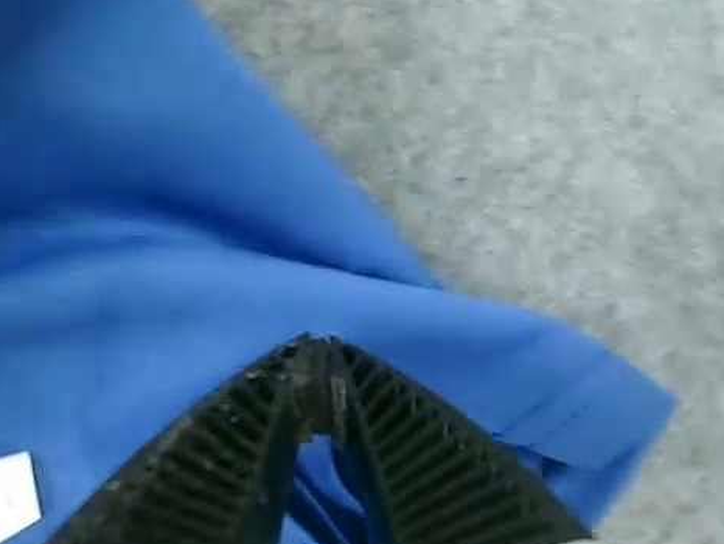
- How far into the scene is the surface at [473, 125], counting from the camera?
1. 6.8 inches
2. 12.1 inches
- 1. 6.8 inches
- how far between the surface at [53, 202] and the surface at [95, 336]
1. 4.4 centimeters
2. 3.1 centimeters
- 2. 3.1 centimeters
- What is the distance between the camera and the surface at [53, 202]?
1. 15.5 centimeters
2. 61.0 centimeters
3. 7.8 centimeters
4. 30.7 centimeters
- 1. 15.5 centimeters
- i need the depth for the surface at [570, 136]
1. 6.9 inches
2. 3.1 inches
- 1. 6.9 inches
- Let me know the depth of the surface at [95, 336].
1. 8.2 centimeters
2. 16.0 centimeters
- 2. 16.0 centimeters
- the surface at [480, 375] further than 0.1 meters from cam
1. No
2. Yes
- 2. Yes
